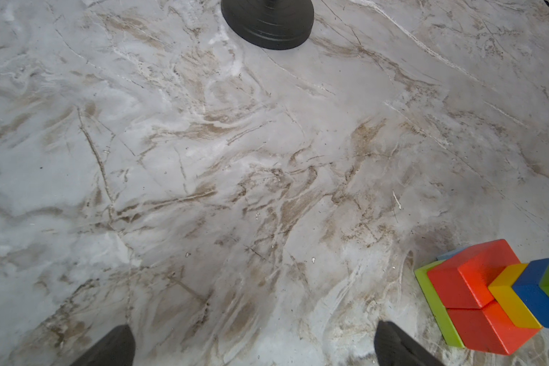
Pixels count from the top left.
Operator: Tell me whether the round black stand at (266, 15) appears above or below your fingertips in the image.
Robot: Above
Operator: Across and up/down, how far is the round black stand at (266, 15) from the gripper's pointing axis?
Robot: 1.6 centimetres right, then 14.0 centimetres up
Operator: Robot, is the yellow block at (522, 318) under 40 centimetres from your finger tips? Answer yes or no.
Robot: Yes
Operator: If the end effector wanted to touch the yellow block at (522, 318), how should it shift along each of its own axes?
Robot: 18.4 centimetres right, then 5.4 centimetres down, then 5.2 centimetres forward
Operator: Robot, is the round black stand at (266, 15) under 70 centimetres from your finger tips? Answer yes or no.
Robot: Yes
